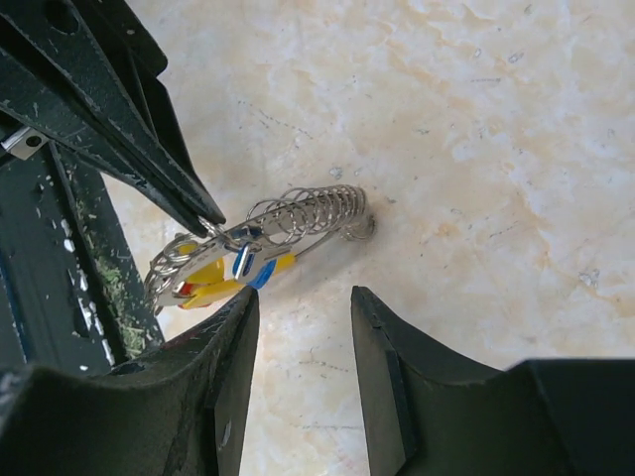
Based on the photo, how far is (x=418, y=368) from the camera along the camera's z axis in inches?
2.77

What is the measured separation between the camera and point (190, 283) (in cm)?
18.1

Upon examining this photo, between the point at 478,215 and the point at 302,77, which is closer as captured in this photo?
the point at 478,215

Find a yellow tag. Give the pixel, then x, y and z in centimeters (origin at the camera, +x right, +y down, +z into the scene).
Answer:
(210, 277), at (-5.2, 1.8, 19.0)

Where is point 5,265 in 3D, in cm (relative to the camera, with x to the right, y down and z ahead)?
(-24.9, 1.9, 30.7)

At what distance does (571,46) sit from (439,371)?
0.936 ft

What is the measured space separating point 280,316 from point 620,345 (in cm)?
20.5

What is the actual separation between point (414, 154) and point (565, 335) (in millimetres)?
146

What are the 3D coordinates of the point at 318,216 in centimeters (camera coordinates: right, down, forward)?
(0.1, -1.2, 18.4)

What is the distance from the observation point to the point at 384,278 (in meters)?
0.254

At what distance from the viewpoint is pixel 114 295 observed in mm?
307

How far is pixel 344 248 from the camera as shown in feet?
0.861

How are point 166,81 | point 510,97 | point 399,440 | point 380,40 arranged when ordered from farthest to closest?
1. point 166,81
2. point 380,40
3. point 510,97
4. point 399,440

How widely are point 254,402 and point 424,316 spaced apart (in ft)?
0.408

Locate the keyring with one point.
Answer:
(298, 217)

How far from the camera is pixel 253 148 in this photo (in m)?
0.288

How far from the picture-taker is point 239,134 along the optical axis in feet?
0.959

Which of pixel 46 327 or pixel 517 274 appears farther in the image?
pixel 46 327

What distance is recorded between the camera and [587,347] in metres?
0.226
